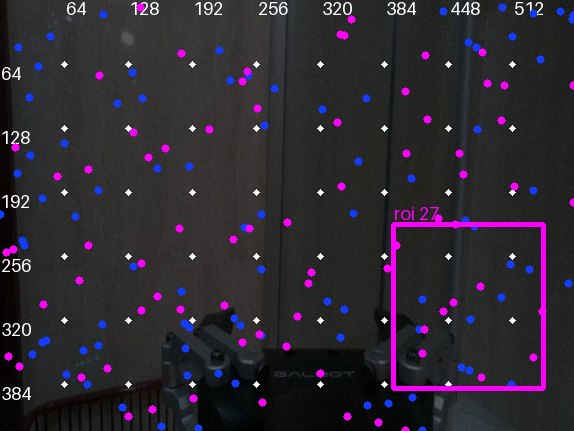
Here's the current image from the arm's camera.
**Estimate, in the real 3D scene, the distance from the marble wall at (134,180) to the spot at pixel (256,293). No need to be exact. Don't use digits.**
thirty-five centimetres

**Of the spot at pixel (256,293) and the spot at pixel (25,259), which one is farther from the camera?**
the spot at pixel (256,293)

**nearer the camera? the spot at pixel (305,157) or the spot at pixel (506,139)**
the spot at pixel (305,157)

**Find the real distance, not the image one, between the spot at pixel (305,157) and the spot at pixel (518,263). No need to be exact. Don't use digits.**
eighty-three centimetres

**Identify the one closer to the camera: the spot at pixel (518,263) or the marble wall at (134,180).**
the marble wall at (134,180)

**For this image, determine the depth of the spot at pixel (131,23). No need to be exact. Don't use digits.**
sixty-one centimetres

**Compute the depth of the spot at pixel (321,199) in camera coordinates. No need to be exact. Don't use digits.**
fifty-nine centimetres

